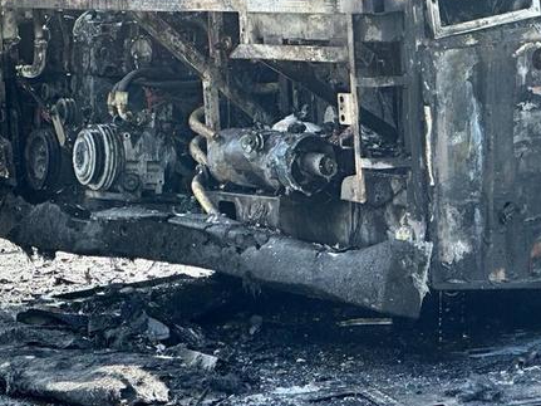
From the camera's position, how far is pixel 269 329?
20.3 feet

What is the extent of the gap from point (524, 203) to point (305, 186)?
0.75m

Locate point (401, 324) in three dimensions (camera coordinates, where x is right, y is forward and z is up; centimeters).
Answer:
(49, 615, -46)

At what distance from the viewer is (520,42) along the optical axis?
5476mm

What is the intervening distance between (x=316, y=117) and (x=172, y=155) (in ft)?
2.85

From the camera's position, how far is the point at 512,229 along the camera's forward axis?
18.2 feet

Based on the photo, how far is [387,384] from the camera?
540cm

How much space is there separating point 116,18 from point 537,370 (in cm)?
240

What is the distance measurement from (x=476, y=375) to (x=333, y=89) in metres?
1.09

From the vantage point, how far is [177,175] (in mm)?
6628

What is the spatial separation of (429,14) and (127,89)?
1.74 m

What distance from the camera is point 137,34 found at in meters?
6.65

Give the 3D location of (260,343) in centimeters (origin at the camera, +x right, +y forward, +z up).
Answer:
(-4, 600, -52)

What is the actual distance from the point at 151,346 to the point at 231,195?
654 mm

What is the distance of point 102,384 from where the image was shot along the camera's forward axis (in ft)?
17.3

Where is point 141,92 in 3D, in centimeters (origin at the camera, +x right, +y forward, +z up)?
(-53, 663, 45)

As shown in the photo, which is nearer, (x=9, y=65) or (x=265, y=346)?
(x=265, y=346)

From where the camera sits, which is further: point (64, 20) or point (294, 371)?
point (64, 20)

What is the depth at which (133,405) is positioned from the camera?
516cm

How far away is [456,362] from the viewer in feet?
18.4
